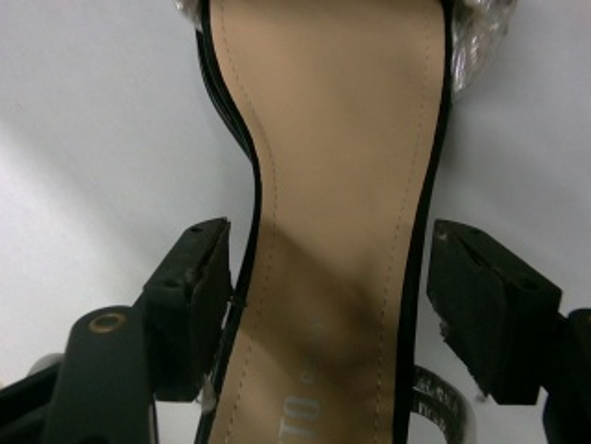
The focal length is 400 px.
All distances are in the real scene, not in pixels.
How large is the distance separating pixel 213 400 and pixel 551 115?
0.470 ft

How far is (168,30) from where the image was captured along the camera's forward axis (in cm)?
15.1

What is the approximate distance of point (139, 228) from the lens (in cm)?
15.3

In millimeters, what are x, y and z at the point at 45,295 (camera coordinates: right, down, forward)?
(-98, 29, 156)

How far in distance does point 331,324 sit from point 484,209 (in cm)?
7.5

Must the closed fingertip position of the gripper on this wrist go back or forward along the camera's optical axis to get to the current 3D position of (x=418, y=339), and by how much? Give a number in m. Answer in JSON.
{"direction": "forward", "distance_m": 0.033}

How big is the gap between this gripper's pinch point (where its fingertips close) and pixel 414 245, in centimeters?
2.5

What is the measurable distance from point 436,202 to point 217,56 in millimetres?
92

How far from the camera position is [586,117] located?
13.9 centimetres

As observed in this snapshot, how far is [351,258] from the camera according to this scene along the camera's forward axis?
115mm

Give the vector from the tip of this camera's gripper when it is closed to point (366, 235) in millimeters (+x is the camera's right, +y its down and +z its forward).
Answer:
(12, -2, 4)

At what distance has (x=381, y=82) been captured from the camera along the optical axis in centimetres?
13.0

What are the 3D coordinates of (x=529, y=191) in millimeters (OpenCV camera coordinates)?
(83, -11, 141)

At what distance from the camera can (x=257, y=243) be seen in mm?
118

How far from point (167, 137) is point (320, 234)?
7.4 cm

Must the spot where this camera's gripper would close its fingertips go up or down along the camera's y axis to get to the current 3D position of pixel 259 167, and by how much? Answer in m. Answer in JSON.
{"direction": "up", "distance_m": 0.024}

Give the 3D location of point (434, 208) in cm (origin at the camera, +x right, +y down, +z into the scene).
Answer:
(5.0, -0.5, 14.4)

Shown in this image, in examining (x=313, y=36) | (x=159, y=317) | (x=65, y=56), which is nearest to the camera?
(x=159, y=317)

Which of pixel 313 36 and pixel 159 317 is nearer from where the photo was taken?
pixel 159 317

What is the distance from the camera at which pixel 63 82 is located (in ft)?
0.506

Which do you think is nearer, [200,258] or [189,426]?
[200,258]

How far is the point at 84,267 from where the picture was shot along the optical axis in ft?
0.507

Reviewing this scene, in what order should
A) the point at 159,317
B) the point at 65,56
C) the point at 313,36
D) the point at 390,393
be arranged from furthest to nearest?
the point at 65,56 > the point at 313,36 > the point at 390,393 > the point at 159,317

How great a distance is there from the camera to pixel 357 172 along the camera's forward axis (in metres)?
0.124

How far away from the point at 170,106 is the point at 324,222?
78 mm

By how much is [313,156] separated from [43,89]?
11.2cm

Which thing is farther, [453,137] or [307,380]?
[453,137]
